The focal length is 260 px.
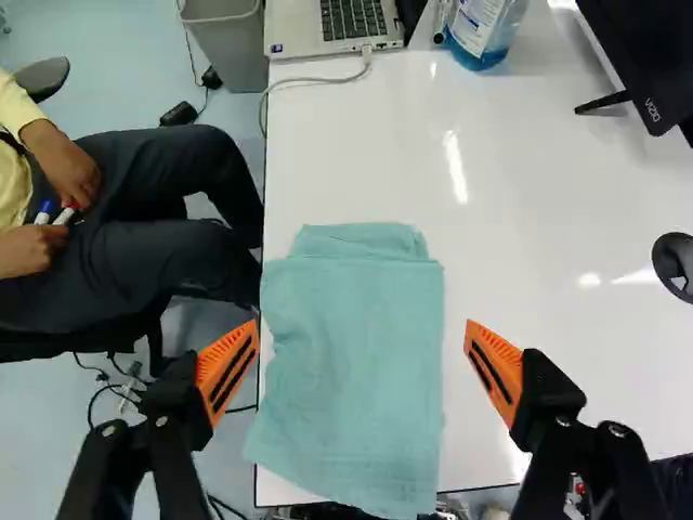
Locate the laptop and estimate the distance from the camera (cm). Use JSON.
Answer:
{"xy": [347, 24], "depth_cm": 41.5}

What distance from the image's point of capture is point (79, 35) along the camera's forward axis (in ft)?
5.504

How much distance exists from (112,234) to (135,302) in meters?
0.143

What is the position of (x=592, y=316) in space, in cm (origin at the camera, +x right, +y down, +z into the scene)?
(25.8, 5.1, 27.9)

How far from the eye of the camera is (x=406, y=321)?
0.272 m

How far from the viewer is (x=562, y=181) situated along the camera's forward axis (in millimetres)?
332

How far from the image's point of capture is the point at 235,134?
1.348m

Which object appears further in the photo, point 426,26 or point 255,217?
point 255,217

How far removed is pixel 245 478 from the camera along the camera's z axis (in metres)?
0.894

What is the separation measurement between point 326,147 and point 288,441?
13.65 inches

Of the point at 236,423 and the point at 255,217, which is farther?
the point at 236,423

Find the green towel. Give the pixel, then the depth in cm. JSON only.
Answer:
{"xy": [363, 347], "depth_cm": 26.3}

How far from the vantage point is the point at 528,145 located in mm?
351

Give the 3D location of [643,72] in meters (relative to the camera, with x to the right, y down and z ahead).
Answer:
(0.354, -0.245, 0.300)

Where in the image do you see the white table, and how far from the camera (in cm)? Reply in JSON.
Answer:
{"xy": [541, 260], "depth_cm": 30.0}

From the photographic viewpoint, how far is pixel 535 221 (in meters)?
0.316

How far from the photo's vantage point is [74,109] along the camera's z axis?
1455mm

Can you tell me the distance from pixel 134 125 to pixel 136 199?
126.8cm

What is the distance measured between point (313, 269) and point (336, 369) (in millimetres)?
109
